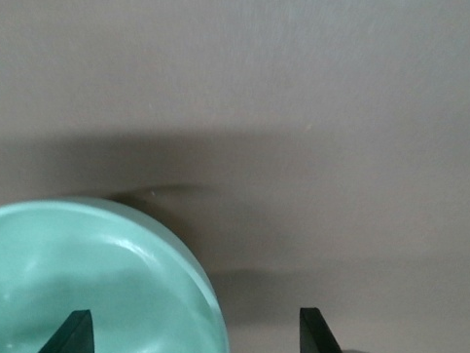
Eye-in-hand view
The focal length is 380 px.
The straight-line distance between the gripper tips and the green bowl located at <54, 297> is 77 mm.
